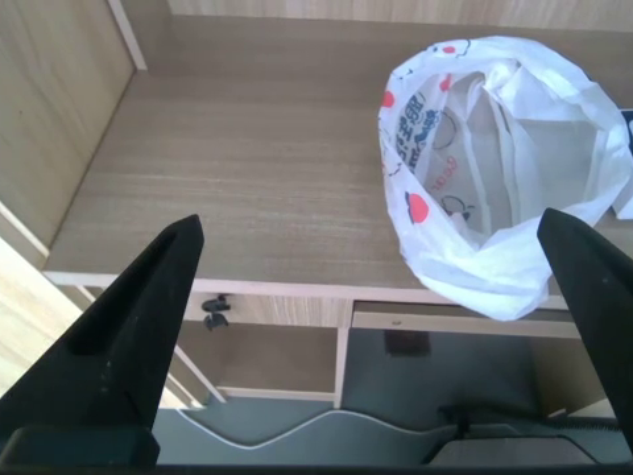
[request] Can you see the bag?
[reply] yes
